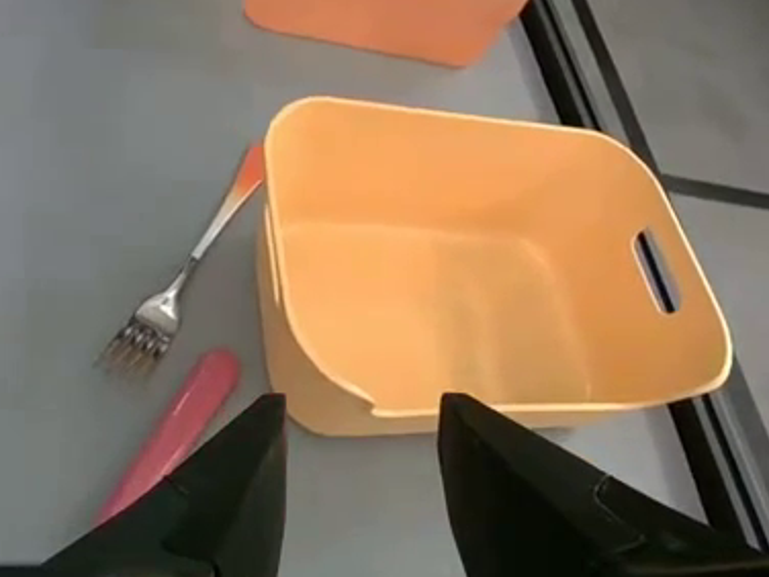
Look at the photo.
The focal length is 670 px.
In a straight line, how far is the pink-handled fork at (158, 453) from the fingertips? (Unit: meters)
0.18

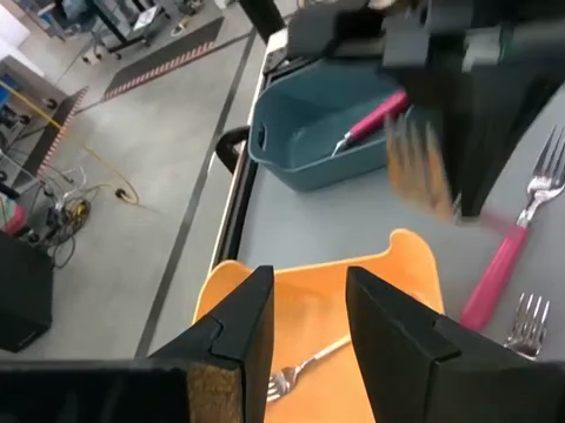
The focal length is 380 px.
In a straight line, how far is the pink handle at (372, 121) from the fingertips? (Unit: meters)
0.39

